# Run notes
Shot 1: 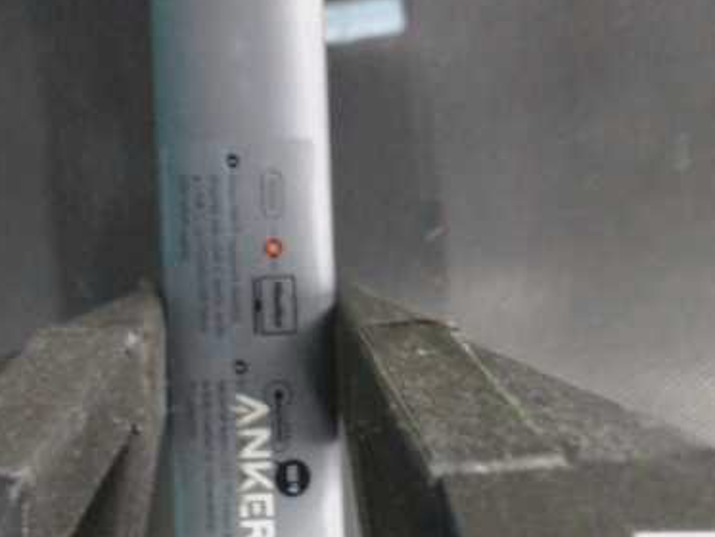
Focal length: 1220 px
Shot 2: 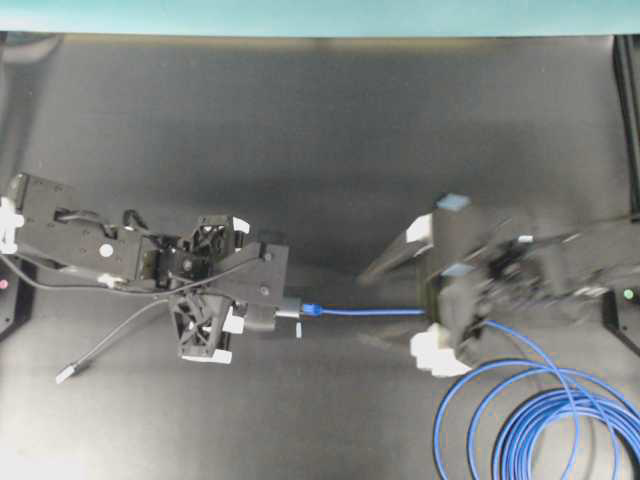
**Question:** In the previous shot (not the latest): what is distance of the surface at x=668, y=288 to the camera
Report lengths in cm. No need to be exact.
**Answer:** 16 cm

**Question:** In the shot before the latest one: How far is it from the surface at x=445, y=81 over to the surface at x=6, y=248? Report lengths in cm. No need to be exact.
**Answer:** 6 cm

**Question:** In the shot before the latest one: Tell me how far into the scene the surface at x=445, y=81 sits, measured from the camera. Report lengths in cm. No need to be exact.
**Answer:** 16 cm

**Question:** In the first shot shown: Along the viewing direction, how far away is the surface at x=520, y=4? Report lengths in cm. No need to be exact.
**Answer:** 16 cm

